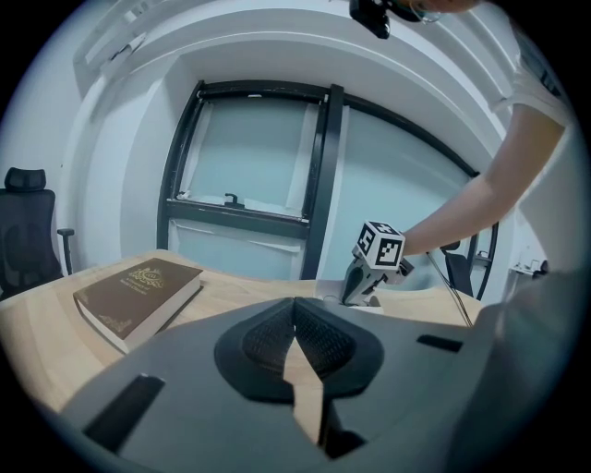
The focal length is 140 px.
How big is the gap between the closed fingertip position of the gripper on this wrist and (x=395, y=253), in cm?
22.4

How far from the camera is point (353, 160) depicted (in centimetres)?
74.9

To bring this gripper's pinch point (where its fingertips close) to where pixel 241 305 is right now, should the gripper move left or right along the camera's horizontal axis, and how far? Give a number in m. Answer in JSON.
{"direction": "left", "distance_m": 0.123}

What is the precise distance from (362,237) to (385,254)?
0.214 feet

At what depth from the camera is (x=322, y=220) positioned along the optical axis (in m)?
0.671

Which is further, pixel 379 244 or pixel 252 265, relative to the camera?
pixel 252 265

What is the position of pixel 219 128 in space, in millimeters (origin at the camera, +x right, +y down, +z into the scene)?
(-480, -675, 696)

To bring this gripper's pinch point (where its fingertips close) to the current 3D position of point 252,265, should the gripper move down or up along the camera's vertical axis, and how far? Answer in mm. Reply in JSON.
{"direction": "down", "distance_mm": 129}

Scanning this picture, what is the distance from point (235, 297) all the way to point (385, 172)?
102.0cm

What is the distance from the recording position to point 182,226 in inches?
28.75

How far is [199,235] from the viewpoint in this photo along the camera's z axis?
0.752 metres

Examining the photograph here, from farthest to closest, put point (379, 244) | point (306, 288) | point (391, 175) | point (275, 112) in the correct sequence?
point (391, 175), point (275, 112), point (306, 288), point (379, 244)

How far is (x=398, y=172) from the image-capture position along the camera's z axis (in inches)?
30.01

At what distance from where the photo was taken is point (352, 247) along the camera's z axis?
812 mm

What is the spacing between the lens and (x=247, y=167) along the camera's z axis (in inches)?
29.06

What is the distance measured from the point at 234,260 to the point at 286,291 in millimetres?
533

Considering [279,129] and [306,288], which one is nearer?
[306,288]

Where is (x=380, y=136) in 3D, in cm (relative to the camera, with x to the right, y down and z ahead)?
(57.5, -66.0, 72.9)

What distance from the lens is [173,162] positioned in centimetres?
61.5

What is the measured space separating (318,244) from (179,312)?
1.960 ft

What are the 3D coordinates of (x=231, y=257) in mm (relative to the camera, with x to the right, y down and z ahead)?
(-377, 134, 779)

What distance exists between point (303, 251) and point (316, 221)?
0.646 ft

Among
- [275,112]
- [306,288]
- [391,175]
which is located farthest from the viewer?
[391,175]

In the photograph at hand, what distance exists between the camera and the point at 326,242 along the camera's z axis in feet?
2.601

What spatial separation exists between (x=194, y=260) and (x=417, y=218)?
5.104 feet

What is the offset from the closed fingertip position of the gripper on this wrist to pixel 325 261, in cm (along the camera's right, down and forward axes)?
(17.5, 11.0, 70.3)
